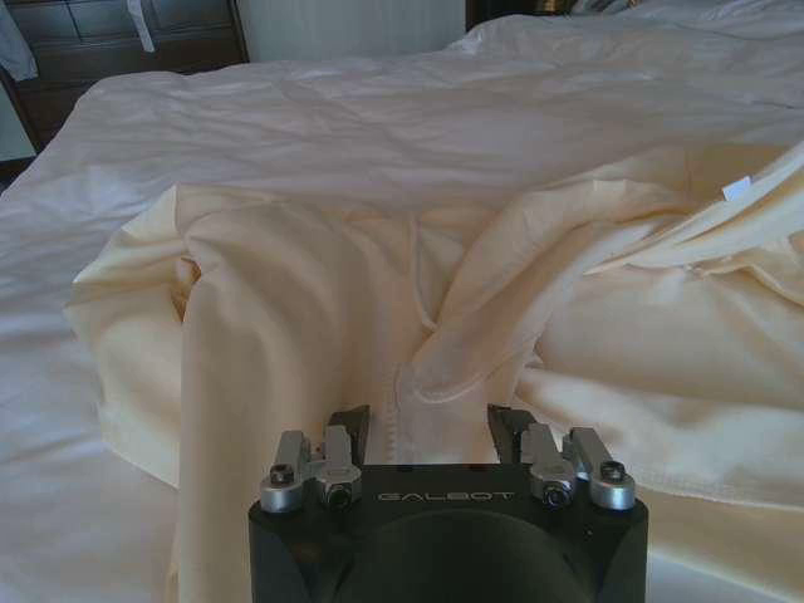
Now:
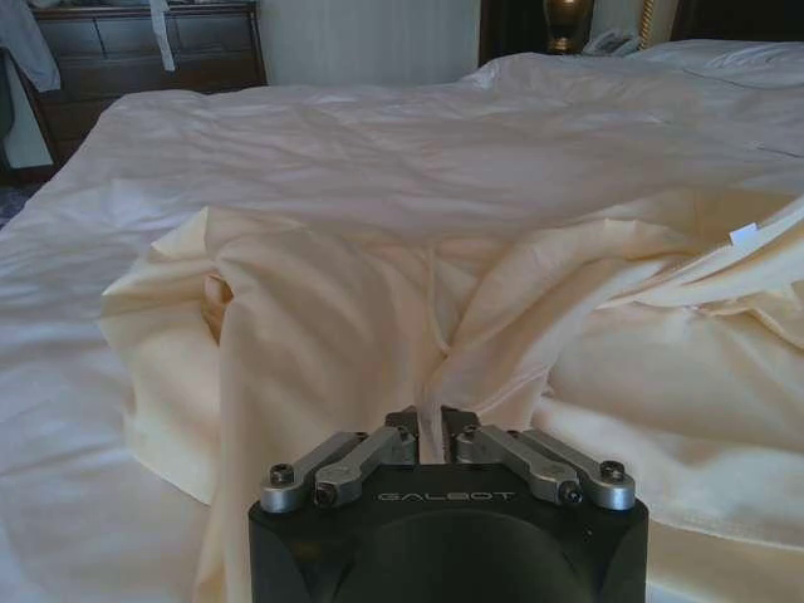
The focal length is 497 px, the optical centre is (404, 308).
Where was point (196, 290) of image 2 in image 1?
[167, 273]
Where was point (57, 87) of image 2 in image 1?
[34, 75]
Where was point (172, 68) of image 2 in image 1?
[152, 49]
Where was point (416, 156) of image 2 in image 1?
[401, 126]
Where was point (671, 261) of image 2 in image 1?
[663, 221]
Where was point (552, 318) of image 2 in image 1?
[540, 285]
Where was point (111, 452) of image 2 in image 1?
[86, 444]
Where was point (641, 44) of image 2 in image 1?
[631, 1]
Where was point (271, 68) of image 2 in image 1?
[253, 45]
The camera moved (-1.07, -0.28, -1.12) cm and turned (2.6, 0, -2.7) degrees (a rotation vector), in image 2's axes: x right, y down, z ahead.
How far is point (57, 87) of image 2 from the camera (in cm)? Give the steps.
Match in image 1: (34, 75)
Lens distortion: small
With the camera's turn undone = (34, 75) rotated by (-2.6, 0, 2.7) degrees = (52, 85)
Shift in x = 52 - 57 = -5 px, too small to triangulate
Estimated depth ~ 240.9 cm
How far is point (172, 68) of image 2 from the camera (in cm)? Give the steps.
Match in image 1: (152, 49)
Lens distortion: small
With the camera's turn undone = (152, 49) rotated by (-2.6, 0, 2.7) degrees = (169, 66)
Shift in x = 169 - 172 = -3 px, too small to triangulate
Estimated depth ~ 254.3 cm
